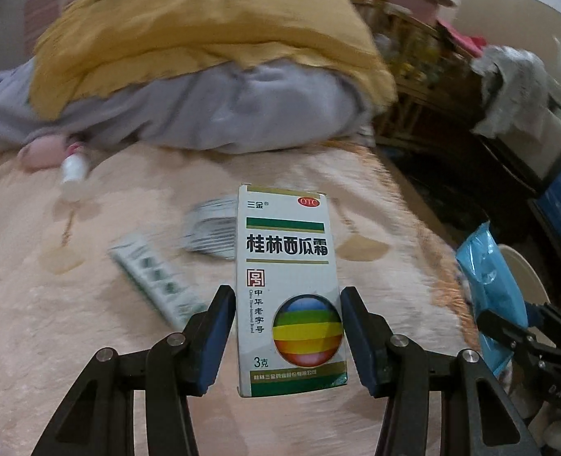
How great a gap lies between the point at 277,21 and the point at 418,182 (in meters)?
1.248

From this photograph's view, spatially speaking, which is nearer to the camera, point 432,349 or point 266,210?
point 266,210

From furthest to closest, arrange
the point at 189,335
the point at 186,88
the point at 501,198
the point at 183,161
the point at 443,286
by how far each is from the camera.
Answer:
the point at 501,198 → the point at 183,161 → the point at 186,88 → the point at 443,286 → the point at 189,335

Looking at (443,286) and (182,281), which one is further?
(443,286)

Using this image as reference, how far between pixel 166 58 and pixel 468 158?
1472mm

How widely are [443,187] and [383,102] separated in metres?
1.142

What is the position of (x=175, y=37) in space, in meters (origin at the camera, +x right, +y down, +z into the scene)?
(-0.156, -0.278, 0.266)

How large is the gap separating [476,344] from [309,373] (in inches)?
10.04

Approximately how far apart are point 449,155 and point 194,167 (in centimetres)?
140.0

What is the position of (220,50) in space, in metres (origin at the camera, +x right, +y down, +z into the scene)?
(-0.090, -0.261, 0.295)

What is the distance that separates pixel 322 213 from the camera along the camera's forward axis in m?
0.133

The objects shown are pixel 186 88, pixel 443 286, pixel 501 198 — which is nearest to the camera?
pixel 443 286

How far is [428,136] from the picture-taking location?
43.42 inches

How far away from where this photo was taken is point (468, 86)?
0.874 meters

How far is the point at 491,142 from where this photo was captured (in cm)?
83.0

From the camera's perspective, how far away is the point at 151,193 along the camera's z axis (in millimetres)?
322

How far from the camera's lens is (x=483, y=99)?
0.801 m

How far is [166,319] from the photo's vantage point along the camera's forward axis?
17.7cm

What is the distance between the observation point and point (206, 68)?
30.3 centimetres

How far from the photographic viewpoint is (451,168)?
3.934 ft

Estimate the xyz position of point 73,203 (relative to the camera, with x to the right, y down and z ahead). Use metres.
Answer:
(-0.308, -0.038, 0.281)

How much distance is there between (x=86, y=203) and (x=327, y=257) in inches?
13.97
